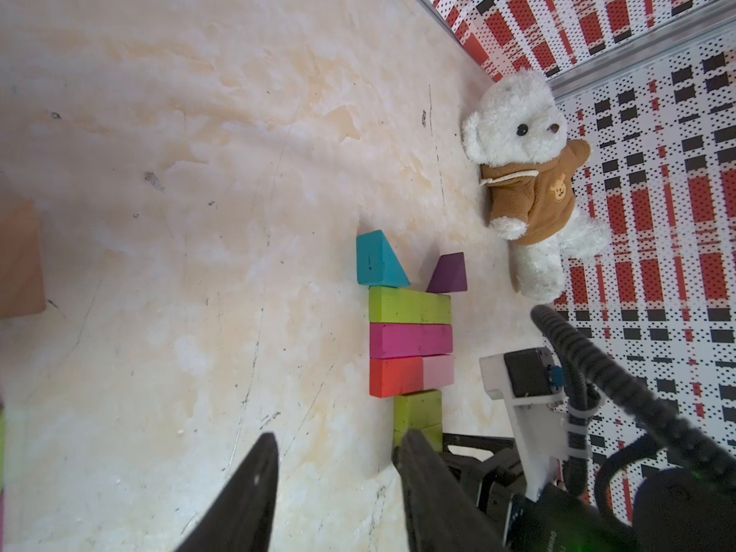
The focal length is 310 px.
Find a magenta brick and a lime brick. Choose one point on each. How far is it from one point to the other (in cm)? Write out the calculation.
Magenta brick: at (396, 340), depth ≈ 27.8 cm
Lime brick: at (399, 305), depth ≈ 28.4 cm
Difference in the image plane ≈ 2.8 cm
Depth difference = 28.4 - 27.8 = 0.6 cm
Total distance = sqrt(difference in the image plane^2 + depth difference^2) = sqrt(2.8^2 + 0.6^2) = 2.9 cm
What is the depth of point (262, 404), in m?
0.201
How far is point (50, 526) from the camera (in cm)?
13.2
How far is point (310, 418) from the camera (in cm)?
22.5
